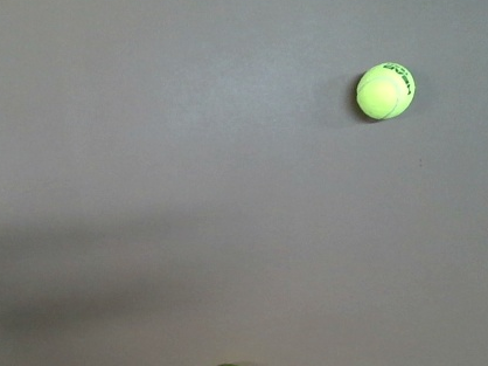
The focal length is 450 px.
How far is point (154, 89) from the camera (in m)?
0.596
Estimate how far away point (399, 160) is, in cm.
61.3
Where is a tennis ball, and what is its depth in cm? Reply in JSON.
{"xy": [387, 83], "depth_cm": 54.4}
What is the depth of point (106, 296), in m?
0.663
